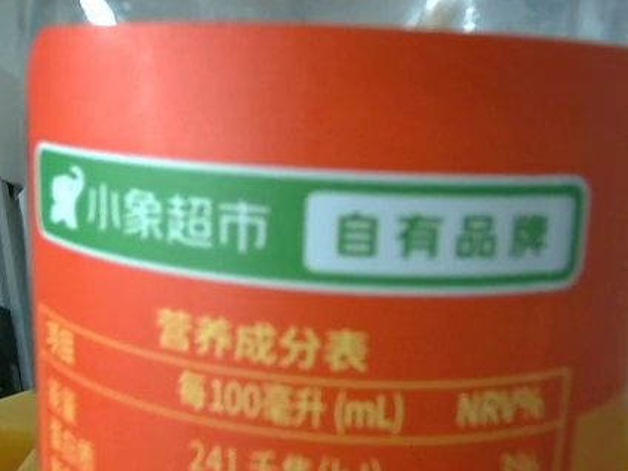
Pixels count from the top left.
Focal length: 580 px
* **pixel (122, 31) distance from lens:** 0.042 m.
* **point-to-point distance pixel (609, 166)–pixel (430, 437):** 0.025 m.
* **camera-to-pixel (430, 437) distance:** 0.042 m.
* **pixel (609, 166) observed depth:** 0.046 m.
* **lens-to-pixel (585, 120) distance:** 0.043 m.
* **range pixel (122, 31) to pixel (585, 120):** 0.035 m.
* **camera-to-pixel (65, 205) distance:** 0.047 m.
